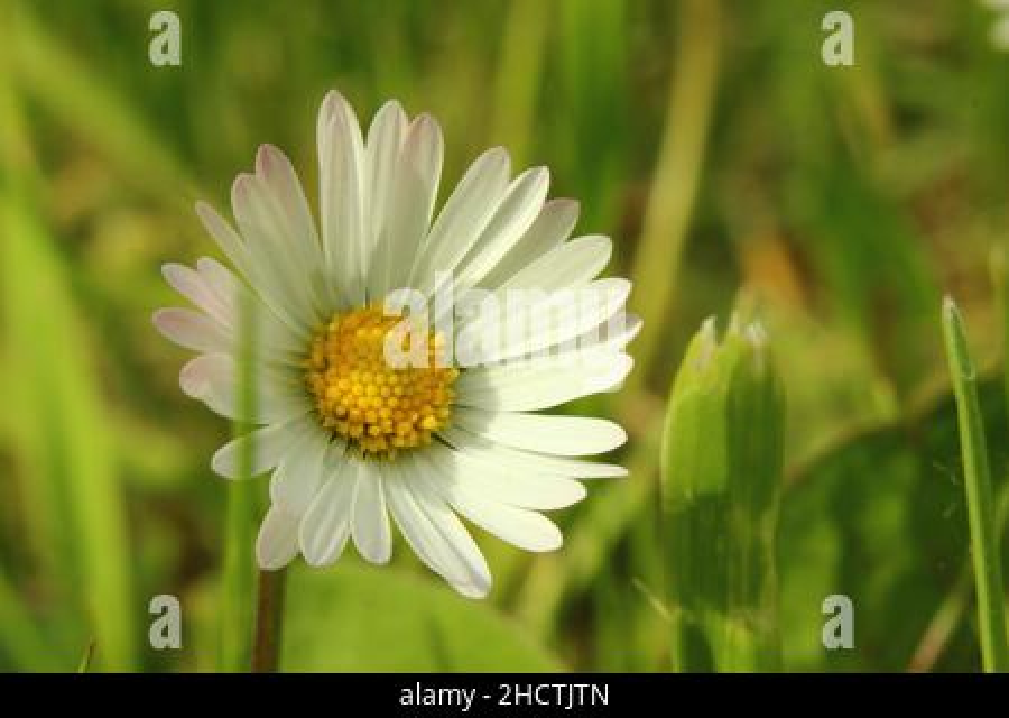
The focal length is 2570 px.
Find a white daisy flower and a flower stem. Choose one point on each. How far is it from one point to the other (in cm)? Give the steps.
White daisy flower: pixel (348, 326), depth ≈ 12.5 cm
Flower stem: pixel (267, 620), depth ≈ 12.5 cm
Offset in the image plane ≈ 1.5 cm
Depth offset = 12.5 - 12.5 = 0.0 cm
Distance = √(offset in the image plane² + depth offset²) = √(1.5² + 0.0²) = 1.5 cm
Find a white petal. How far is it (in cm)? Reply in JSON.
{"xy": [341, 198], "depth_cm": 12.2}
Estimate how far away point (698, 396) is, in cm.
12.4
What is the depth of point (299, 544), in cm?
11.3
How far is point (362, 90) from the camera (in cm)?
18.5
